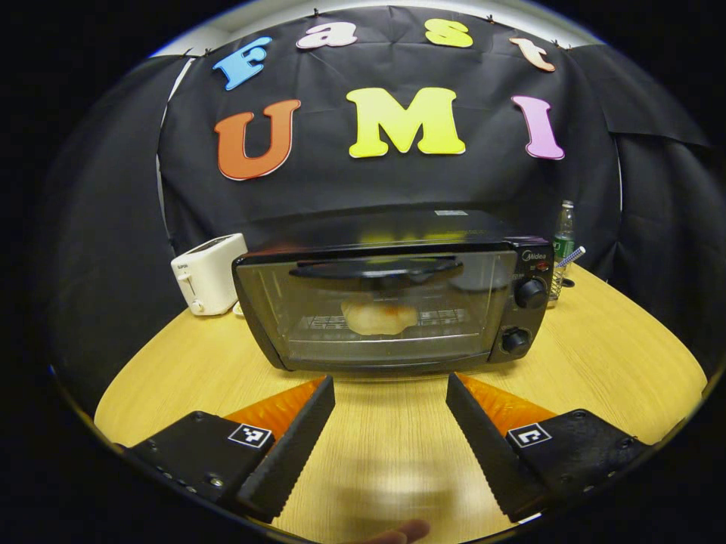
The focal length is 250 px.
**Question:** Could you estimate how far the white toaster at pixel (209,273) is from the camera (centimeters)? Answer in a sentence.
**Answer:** The depth is 43.0cm.

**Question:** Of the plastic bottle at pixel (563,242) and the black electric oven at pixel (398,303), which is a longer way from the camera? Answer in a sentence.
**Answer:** The plastic bottle is the farther one.

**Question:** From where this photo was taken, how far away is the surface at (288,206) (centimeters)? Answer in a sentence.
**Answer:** The depth is 66.4cm.

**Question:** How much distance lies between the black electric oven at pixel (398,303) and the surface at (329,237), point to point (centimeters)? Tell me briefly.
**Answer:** Roughly 11.2cm in a straight line.

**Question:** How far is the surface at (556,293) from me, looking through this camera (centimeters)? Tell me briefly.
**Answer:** About 33.5cm from the camera.

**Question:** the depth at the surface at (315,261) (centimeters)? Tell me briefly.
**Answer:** Approximately 21.6cm.

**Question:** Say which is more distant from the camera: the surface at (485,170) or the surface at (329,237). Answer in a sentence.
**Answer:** The surface at (485,170) lies farther out.

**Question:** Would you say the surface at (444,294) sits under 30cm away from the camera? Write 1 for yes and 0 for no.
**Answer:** 1

